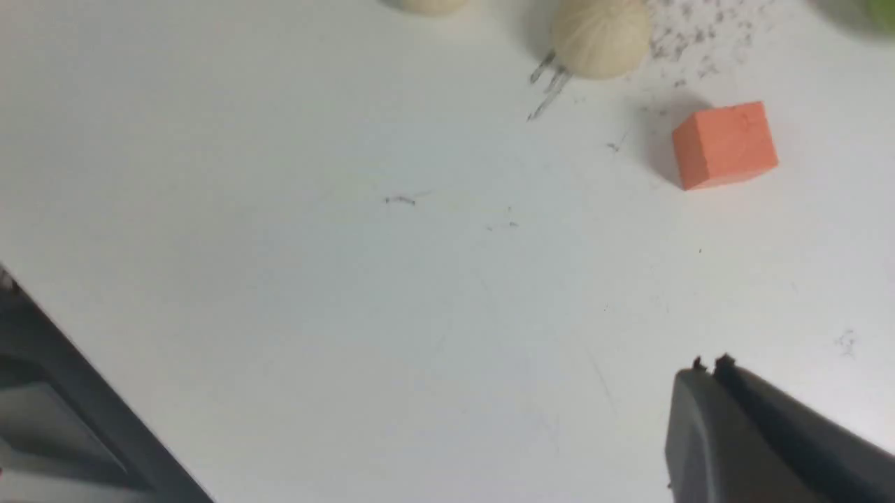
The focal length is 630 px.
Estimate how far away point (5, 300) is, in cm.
35.1
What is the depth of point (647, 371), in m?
0.342
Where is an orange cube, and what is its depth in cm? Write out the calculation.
Location: (725, 151)
Edge pixels: (717, 108), (731, 182)
Apparent size = √((731 - 717)² + (182 - 108)²) = 75 px
Physical size ≈ 3.8 cm
Depth = focal length · physical size / apparent size = 630 · 3.8 / 75 = 31.9 cm
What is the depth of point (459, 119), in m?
0.354
